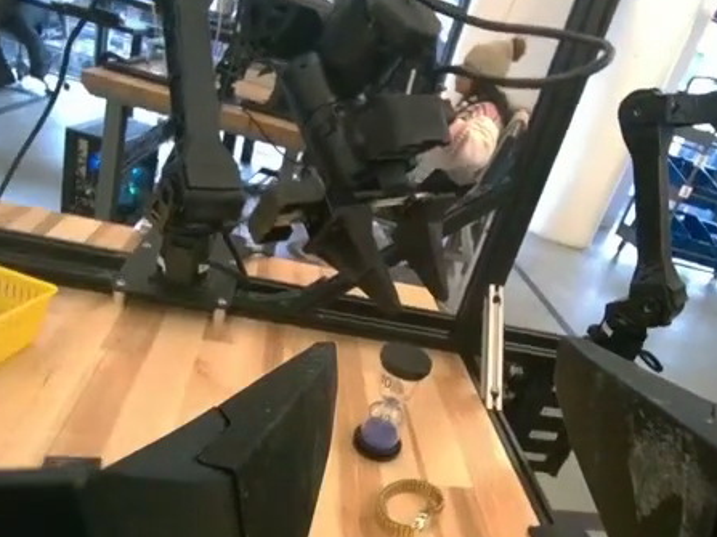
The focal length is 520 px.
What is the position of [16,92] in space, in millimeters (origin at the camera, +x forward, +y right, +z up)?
(4357, -2703, 1404)

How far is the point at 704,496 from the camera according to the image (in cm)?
5.9

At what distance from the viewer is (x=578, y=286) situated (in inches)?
140.24

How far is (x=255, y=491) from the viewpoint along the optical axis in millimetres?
64

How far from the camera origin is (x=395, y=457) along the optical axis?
47.8 cm

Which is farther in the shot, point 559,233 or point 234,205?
point 559,233

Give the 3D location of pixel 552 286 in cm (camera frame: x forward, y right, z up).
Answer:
(342.5, 132.1, -12.0)

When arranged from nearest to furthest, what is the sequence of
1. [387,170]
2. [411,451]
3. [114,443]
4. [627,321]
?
[387,170] → [114,443] → [411,451] → [627,321]

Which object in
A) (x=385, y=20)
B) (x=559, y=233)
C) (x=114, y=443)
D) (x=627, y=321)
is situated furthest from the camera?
(x=559, y=233)

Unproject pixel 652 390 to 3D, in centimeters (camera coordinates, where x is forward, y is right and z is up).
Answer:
(7.5, 4.5, -1.9)

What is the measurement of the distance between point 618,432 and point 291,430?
1.99 inches

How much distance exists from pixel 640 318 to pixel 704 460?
0.720m

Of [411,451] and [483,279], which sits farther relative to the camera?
[483,279]

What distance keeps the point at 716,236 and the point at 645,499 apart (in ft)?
16.928

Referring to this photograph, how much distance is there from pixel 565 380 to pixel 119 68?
6.825 feet

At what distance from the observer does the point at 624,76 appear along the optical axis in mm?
3661

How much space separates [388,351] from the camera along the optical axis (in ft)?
1.471

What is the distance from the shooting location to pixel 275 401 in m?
0.076

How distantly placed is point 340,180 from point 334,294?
294mm

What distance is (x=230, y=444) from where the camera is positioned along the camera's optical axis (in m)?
0.064

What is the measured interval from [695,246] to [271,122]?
13.064 ft

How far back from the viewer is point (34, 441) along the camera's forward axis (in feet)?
1.327

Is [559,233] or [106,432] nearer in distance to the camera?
[106,432]
